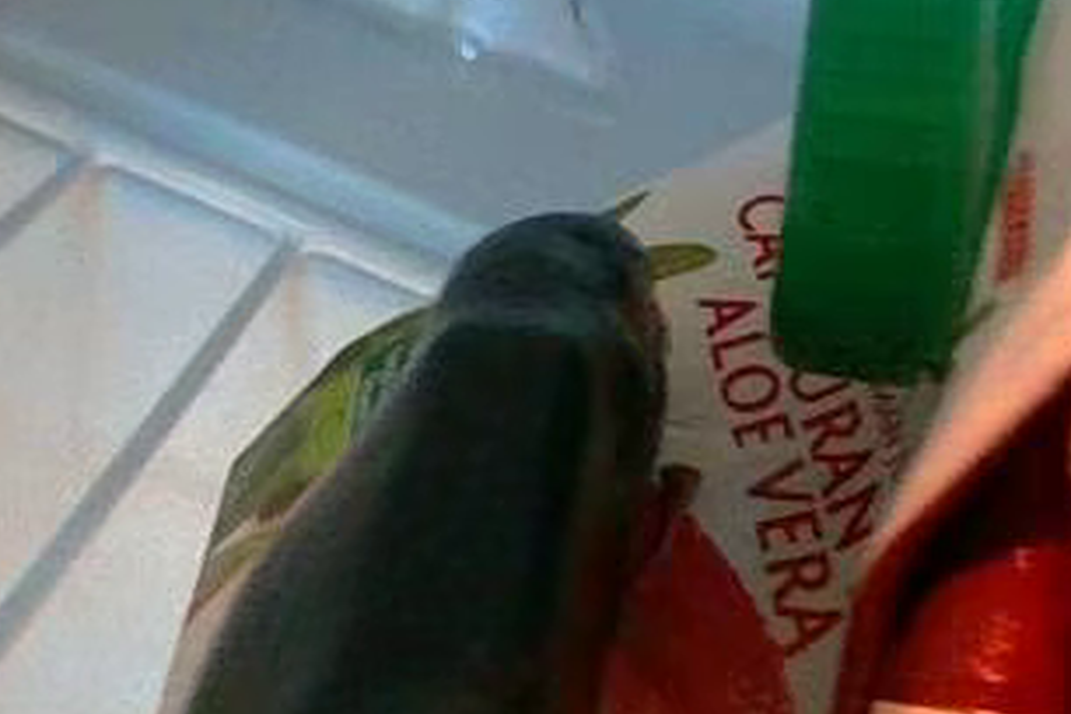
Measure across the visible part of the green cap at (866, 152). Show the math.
Physical span ≈ 1.3 cm
Endpoints: (792, 138), (999, 178)
Apparent span = √((999 - 792)² + (178 - 138)²) = 211 px
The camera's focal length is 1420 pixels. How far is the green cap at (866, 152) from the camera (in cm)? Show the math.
Distance = focal length × physical span / apparent span = 1420 × 1.3 / 211 = 8.7 cm
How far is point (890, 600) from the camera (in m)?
0.072
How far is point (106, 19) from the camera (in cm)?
20.5
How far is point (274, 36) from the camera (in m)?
0.219
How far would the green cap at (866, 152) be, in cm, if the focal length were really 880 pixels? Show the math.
Distance = focal length × physical span / apparent span = 880 × 1.3 / 211 = 5.4 cm
